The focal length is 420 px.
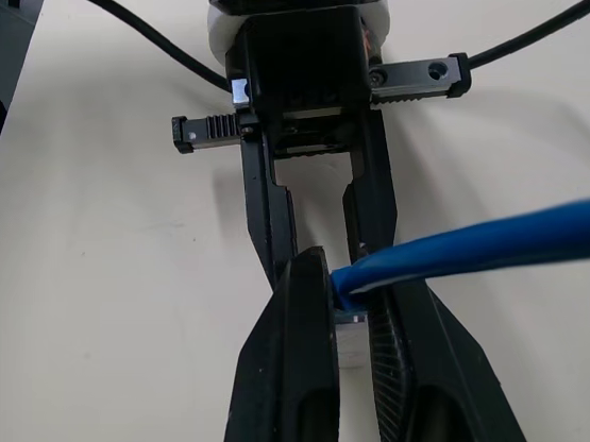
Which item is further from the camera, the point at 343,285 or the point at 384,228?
the point at 384,228

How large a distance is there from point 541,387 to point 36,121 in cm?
27.3

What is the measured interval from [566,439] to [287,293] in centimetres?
13.7

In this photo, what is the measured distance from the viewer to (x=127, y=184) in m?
0.206

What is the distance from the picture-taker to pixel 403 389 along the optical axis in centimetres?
6.1

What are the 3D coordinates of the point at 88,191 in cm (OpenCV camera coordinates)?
(-10.1, -1.4, 20.5)

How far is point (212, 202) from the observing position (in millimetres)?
196

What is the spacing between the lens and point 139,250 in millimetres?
188

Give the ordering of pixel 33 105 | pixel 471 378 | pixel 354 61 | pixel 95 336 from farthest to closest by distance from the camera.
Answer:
pixel 33 105
pixel 95 336
pixel 354 61
pixel 471 378

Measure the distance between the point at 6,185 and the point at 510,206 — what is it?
24.4cm

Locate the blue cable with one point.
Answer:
(477, 244)

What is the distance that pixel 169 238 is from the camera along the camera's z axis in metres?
0.190

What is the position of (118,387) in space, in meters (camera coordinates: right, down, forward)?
(-0.068, 0.064, 0.162)

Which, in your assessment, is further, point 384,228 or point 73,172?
point 73,172

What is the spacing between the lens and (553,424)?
0.149 meters

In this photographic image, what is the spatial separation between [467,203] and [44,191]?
0.664 feet

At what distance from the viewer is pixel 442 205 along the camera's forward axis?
19.0 centimetres

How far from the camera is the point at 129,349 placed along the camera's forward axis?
169mm
